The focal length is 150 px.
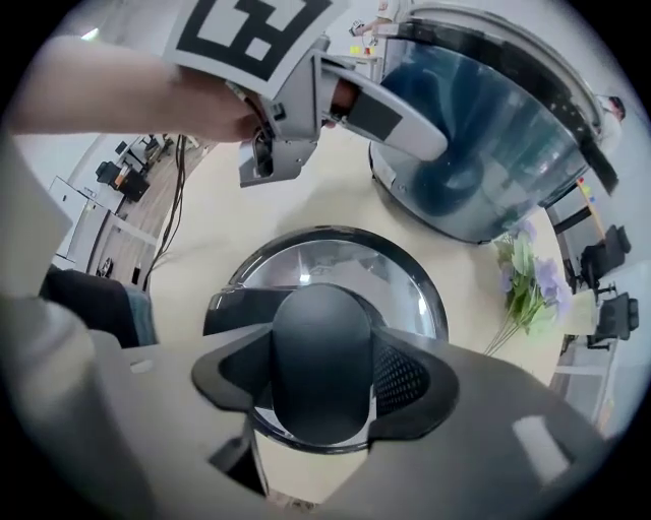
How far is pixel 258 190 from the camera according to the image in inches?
9.77

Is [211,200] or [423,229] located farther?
[211,200]

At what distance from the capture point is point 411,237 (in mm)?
198

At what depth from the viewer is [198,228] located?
0.237 meters

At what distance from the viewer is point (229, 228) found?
0.230 m

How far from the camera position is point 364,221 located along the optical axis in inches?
8.33

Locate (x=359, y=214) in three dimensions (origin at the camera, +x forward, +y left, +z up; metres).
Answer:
(0.216, -0.051, 0.058)

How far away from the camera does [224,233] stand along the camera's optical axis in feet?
0.747

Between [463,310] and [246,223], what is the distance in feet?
1.129

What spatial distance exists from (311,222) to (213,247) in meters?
0.169

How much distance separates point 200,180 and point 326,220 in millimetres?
320

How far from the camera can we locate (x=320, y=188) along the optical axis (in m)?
0.237

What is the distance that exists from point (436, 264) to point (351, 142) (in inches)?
10.84

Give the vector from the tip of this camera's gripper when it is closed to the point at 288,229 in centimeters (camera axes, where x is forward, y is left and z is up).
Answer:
(11.3, 4.6, 9.1)

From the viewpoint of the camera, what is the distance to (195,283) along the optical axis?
0.677 ft

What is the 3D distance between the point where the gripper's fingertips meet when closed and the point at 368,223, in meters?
0.158

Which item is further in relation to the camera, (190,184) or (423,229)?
(190,184)

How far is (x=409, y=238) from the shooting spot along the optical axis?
0.649ft

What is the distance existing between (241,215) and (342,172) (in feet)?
0.611

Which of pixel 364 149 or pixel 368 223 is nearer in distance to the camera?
pixel 368 223

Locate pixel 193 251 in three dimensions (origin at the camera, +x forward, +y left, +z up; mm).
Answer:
(224, 232, 6)

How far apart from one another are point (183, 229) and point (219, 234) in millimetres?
107

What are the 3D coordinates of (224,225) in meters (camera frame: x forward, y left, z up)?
(0.232, 0.170, 0.049)

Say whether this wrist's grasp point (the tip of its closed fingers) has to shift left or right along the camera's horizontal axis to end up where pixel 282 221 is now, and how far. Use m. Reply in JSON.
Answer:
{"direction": "left", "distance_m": 0.057}
